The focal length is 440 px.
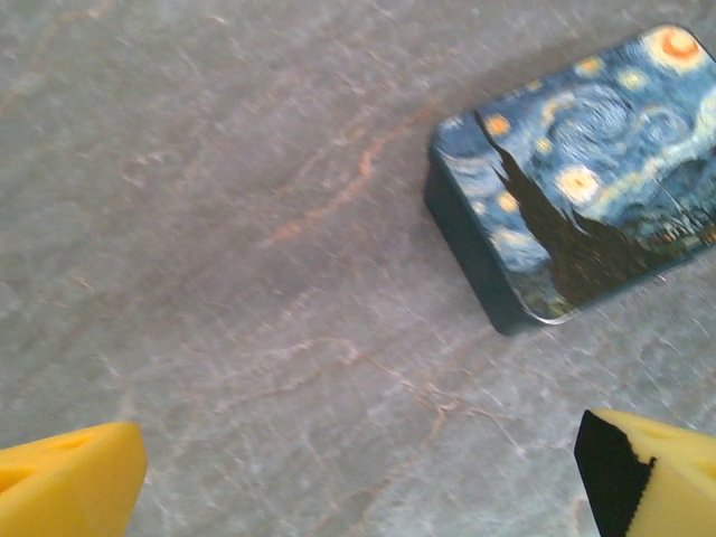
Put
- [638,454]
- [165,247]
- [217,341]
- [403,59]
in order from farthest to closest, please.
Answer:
[403,59]
[165,247]
[217,341]
[638,454]

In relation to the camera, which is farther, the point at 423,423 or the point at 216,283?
the point at 216,283

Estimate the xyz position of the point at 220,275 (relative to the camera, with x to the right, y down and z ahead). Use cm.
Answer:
(-9.4, 0.4, 31.5)

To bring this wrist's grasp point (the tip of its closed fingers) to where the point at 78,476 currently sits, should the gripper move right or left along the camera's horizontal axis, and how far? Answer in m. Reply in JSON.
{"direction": "left", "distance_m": 0.048}

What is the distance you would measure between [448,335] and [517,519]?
0.117 m

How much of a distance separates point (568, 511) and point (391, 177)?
246 millimetres

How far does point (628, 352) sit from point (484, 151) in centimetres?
16.4

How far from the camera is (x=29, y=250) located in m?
0.330

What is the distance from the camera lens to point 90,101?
0.364 meters

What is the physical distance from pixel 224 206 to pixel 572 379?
27.0cm

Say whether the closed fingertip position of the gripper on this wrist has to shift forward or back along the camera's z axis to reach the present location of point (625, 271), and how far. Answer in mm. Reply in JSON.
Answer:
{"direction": "forward", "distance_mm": 130}

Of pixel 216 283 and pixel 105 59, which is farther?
pixel 105 59

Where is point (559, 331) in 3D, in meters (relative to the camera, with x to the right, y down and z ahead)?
(0.137, 0.041, 0.290)

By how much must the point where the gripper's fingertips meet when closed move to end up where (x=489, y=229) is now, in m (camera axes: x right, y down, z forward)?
(0.072, -0.056, 0.140)

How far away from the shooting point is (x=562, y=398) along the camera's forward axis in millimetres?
279

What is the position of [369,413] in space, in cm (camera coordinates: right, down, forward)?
(1.1, 9.3, 28.4)

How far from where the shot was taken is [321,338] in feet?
0.979

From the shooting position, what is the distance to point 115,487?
3.36 inches

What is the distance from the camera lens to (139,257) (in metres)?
0.322

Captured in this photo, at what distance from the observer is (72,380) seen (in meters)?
0.301

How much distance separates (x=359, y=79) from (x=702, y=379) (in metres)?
0.320

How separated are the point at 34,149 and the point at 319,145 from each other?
234mm

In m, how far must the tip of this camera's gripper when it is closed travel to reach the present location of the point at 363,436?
0.200

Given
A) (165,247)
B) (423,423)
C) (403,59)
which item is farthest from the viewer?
(403,59)

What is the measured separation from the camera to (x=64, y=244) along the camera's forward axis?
1.081 feet

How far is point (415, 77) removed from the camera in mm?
351

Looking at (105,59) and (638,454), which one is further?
(105,59)
